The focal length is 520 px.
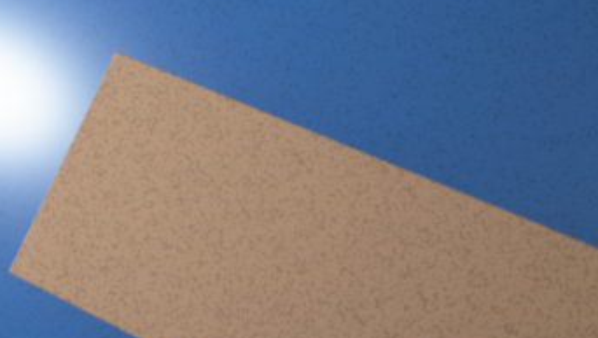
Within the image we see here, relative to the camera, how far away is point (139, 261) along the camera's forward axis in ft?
0.696

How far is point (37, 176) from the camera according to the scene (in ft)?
0.803

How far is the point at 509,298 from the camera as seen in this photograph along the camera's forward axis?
0.194 meters

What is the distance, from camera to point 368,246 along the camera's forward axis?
0.666 feet

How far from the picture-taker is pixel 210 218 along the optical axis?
0.212 meters

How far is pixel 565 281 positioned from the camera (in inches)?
7.61

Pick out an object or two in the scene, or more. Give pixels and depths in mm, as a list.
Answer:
- box (338,277): 202 mm

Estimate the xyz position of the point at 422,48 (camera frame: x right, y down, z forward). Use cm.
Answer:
(5.5, -5.4, 23.4)

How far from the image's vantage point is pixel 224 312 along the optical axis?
205 mm

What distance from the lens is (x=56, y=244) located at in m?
0.217
